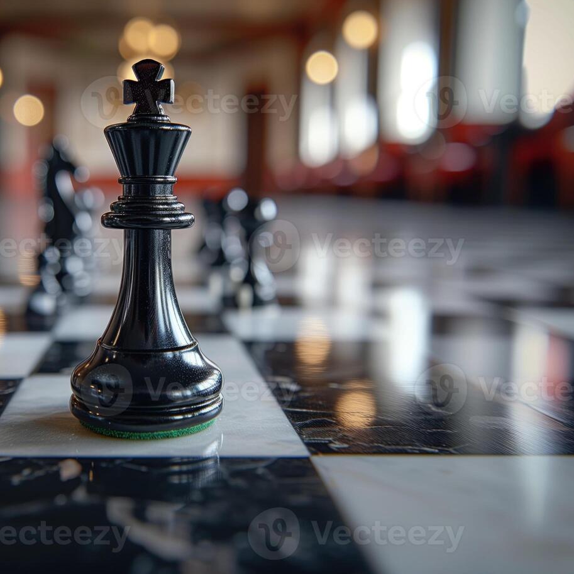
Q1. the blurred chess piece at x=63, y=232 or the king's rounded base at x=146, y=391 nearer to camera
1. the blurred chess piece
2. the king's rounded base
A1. 2.

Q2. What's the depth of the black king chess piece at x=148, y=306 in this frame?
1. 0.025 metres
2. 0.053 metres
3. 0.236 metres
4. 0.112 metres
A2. 3.

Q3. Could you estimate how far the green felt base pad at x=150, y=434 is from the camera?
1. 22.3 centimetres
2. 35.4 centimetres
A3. 1.

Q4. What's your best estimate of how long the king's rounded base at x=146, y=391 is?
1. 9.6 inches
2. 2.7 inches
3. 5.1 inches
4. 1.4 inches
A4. 4.

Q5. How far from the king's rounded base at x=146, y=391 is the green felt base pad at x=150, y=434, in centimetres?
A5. 1.1 centimetres

